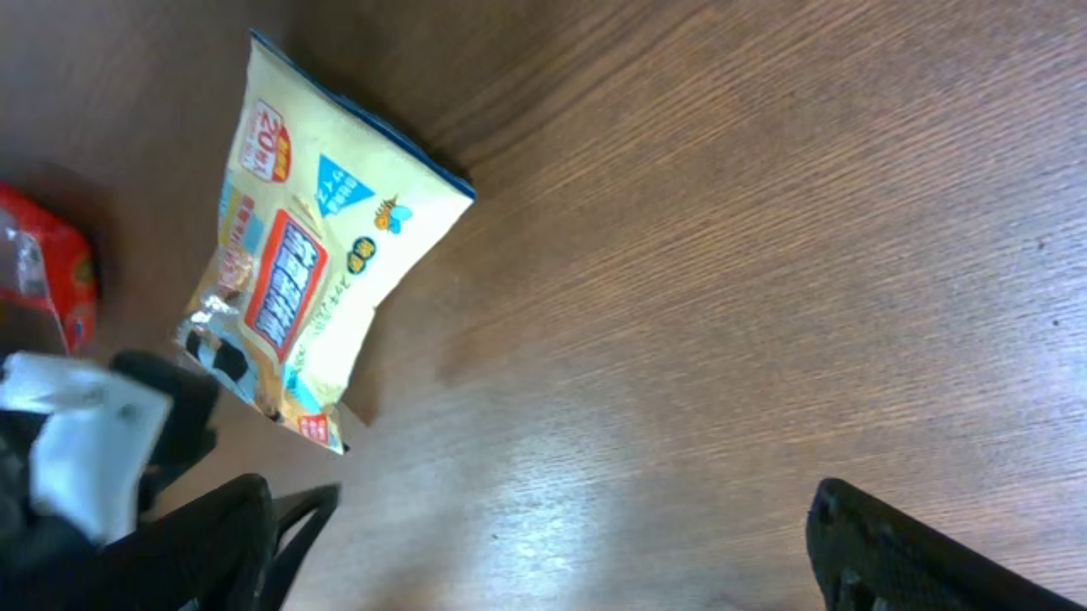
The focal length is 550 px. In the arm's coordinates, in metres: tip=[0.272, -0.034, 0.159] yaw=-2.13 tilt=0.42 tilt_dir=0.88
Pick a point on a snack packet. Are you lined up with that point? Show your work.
Snack packet: at (299, 279)
Where the gripper would land: (701, 254)
Gap right in the picture ≈ -0.205 m
Gap up in the picture ≈ -0.030 m
Picture right, in the arm's axes = (cos(yaw), sin(yaw)) = (cos(-2.13), sin(-2.13)) = (-0.531, -0.848)
Picture up, in the arm's axes = (-sin(yaw), cos(yaw)) = (0.848, -0.531)
Move = gap right × picture right + gap up × picture up = -0.205 × (-0.531, -0.848) + (-0.030) × (0.848, -0.531) = (0.083, 0.190) m
New position = tip + move = (0.272, -0.034) + (0.083, 0.190) = (0.355, 0.156) m
Distance to move = √(0.083² + 0.190²) = 0.207 m
Lined up (within 0.02 m)? 0.207 ≥ 0.02, so no
